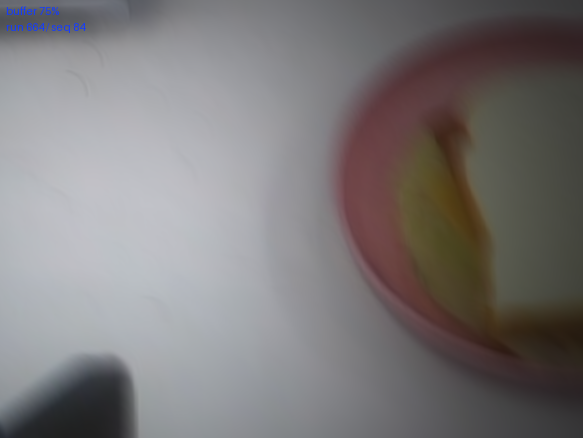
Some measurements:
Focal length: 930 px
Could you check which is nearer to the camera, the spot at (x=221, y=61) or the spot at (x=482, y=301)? spot at (x=482, y=301)
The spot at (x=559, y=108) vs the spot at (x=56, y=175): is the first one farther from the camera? no
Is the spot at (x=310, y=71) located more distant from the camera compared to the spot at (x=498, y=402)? yes
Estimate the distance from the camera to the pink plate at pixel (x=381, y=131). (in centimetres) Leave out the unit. 45.0
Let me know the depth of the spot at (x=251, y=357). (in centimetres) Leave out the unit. 40.3
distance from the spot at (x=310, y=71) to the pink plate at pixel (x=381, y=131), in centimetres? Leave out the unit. 7.7
